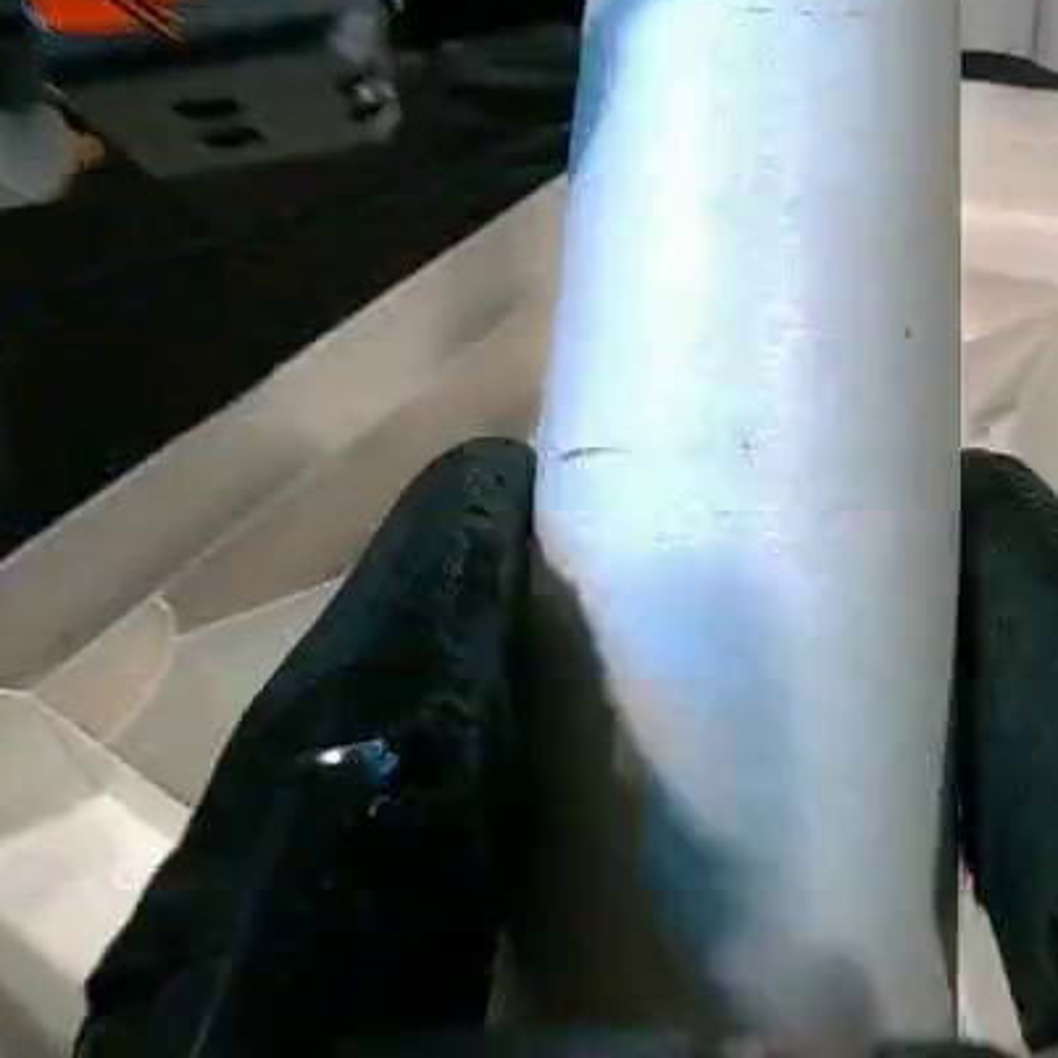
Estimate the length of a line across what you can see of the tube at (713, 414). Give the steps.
Real size ≈ 3.7 cm
Endpoints: (547, 412), (960, 418)
Size in pixels = √((960 − 547)² + (418 − 412)²) = 413 px
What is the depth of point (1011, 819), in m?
0.079
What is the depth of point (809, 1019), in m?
0.076
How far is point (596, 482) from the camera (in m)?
0.089
